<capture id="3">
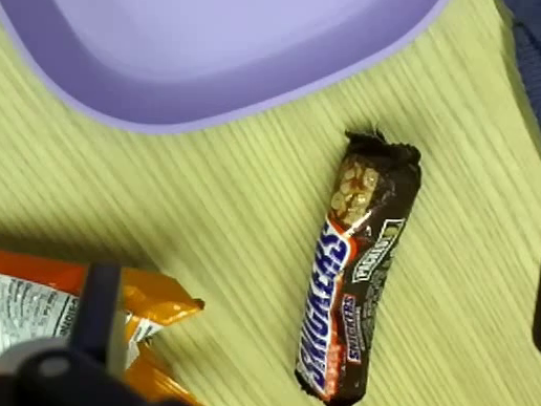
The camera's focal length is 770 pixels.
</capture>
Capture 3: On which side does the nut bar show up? right
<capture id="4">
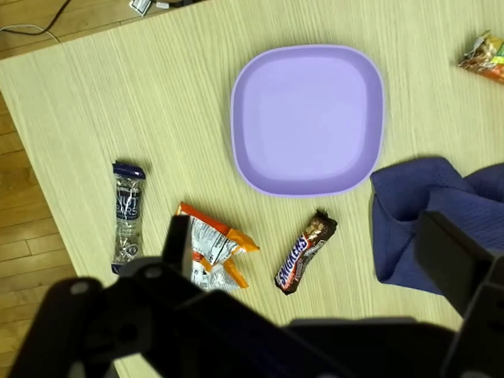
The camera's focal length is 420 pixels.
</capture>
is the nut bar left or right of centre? left
